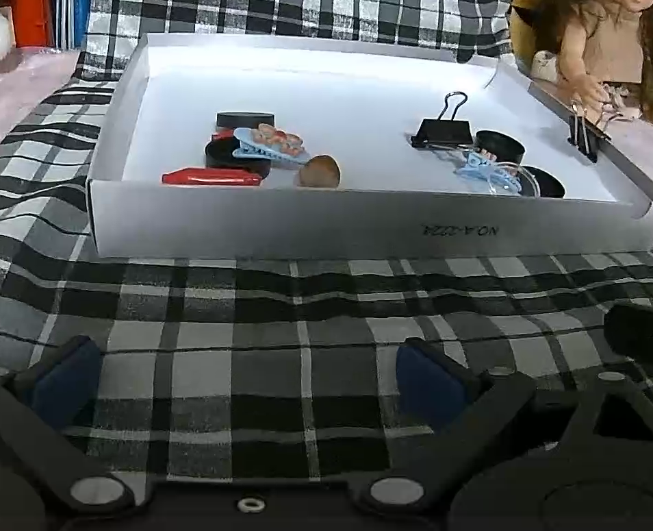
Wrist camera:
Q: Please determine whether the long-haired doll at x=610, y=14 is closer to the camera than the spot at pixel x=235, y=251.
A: No
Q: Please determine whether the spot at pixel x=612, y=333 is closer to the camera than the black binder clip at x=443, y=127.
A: Yes
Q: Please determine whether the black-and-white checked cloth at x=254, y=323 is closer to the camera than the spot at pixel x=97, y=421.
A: No
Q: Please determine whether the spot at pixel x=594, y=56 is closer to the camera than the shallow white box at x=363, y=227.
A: No
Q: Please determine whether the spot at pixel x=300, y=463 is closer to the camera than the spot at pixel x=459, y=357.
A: Yes
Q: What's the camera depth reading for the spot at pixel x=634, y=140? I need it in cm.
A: About 42.2 cm from the camera.
